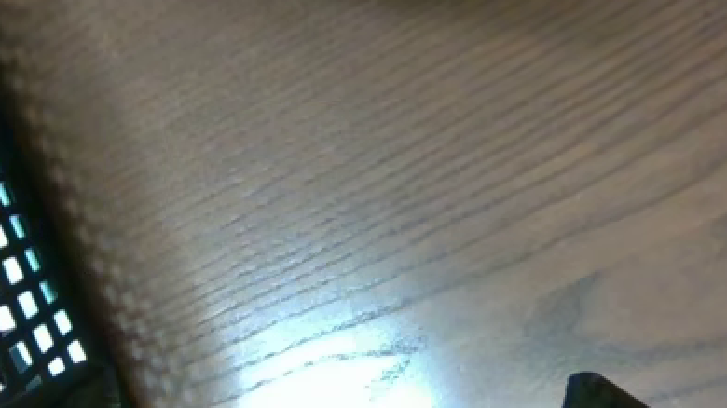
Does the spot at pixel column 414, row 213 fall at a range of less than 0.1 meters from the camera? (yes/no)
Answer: no
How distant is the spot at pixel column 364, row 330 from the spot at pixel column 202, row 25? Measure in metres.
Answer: It's about 0.128 meters.
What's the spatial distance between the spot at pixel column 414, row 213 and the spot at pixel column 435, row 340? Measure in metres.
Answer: Estimated: 0.050 meters.
